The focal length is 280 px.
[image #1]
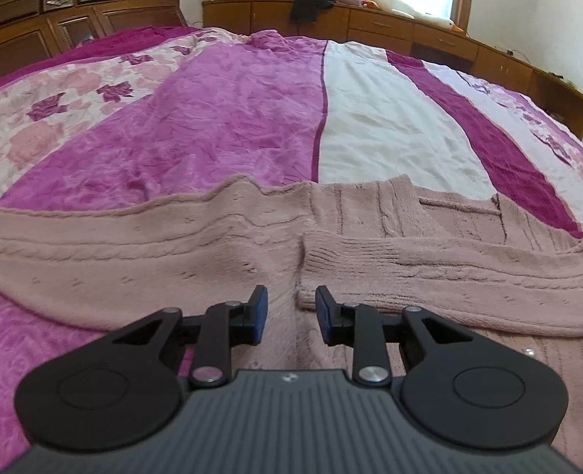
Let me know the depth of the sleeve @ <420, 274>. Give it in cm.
22.1cm.
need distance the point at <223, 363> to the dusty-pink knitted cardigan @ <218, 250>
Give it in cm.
14.6cm.
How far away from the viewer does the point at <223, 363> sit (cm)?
6.5cm.
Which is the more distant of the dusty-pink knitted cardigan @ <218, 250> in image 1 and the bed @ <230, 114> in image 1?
The bed.
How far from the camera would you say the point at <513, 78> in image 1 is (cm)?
156.0cm.
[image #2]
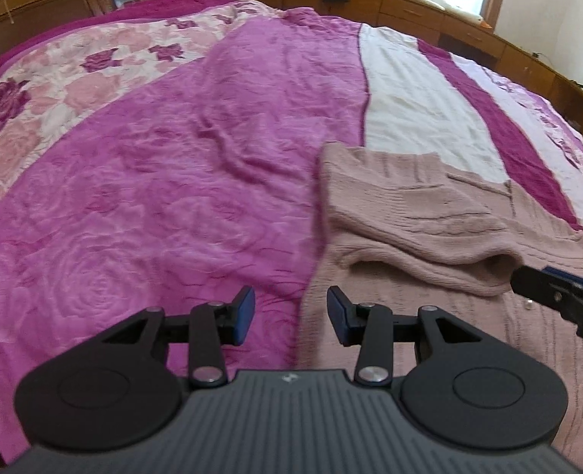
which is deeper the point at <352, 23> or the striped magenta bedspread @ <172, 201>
The point at <352, 23>.
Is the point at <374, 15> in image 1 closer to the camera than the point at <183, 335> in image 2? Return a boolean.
False
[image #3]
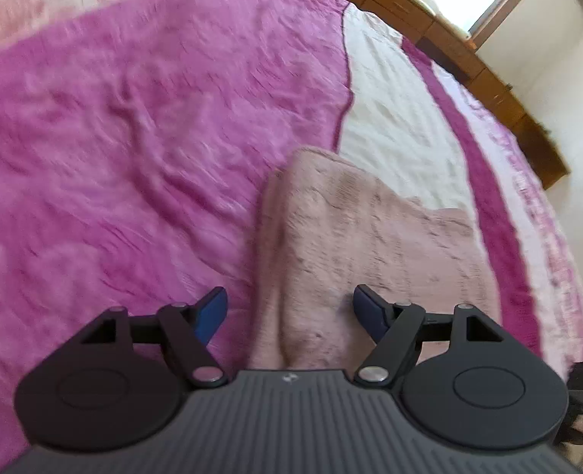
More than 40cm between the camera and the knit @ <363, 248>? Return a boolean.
False
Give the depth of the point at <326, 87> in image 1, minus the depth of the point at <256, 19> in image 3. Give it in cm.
17.3cm.
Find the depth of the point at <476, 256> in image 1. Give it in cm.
24.0cm.
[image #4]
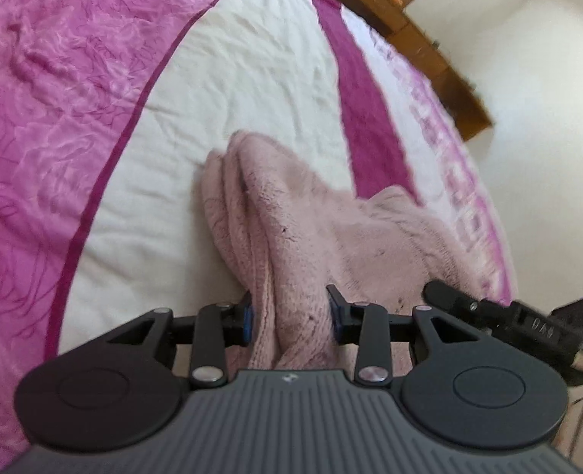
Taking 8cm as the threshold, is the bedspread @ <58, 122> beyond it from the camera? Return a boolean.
True
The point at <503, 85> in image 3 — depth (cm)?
168.0cm.
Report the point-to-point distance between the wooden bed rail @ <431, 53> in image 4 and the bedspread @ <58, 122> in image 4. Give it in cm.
273.6cm.
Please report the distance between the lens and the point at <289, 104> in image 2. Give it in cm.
40.9cm.
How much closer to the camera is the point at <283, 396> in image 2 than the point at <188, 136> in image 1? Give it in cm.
28.8cm.
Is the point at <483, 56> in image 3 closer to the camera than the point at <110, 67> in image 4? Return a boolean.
False
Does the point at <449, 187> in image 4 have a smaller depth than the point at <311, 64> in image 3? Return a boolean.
False
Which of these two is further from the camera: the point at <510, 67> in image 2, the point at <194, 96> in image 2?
The point at <510, 67> in image 2.
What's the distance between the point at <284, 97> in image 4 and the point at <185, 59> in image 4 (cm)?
14.8cm.
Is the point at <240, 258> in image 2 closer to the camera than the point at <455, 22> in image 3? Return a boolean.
True
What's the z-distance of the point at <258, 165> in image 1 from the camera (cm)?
33.3cm.
